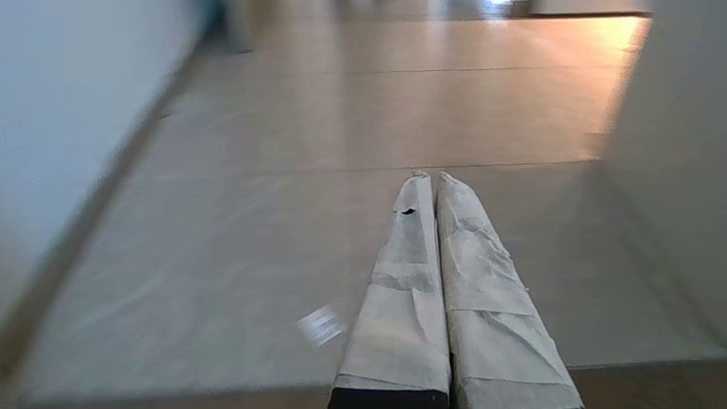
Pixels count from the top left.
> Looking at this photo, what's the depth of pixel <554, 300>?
Roughly 91.4 centimetres
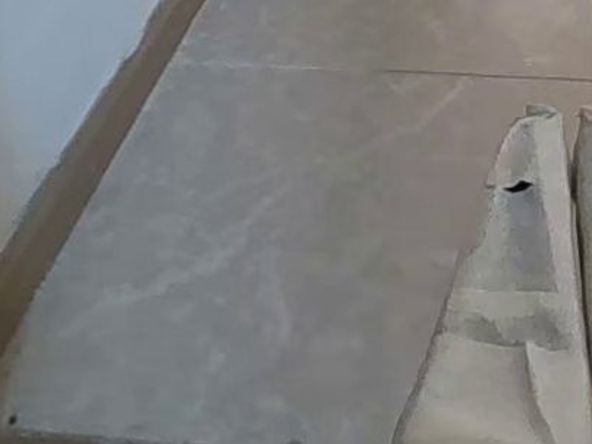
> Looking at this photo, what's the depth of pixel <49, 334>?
Roughly 101.9 centimetres
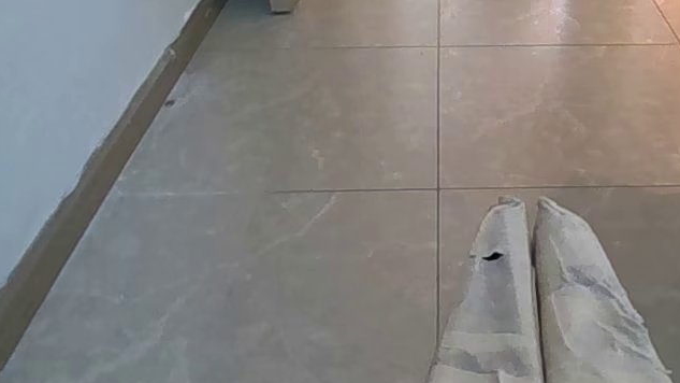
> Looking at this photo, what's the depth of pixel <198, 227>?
Roughly 124.5 centimetres
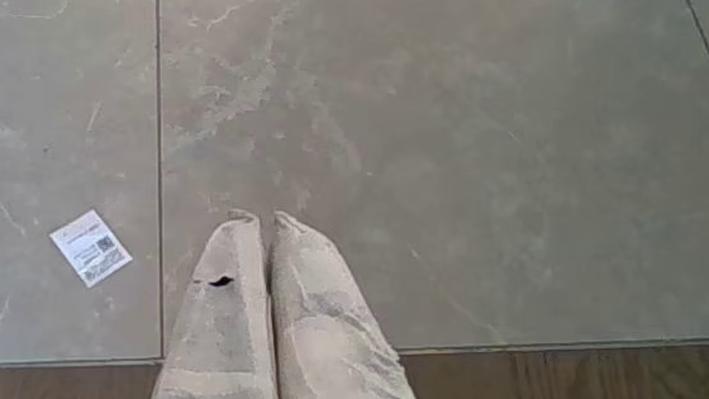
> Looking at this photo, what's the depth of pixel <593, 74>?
Roughly 98.6 centimetres
